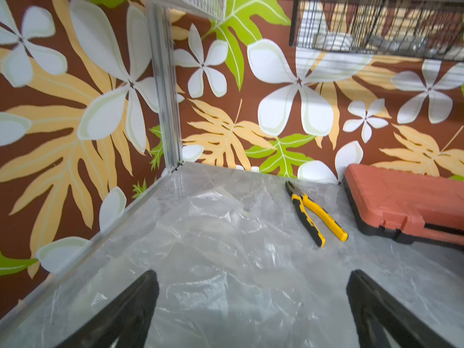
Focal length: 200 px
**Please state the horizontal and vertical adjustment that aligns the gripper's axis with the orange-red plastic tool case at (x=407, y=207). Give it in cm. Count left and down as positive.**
-27.2, 11.7

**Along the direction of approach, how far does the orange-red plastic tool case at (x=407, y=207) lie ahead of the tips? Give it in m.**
0.216

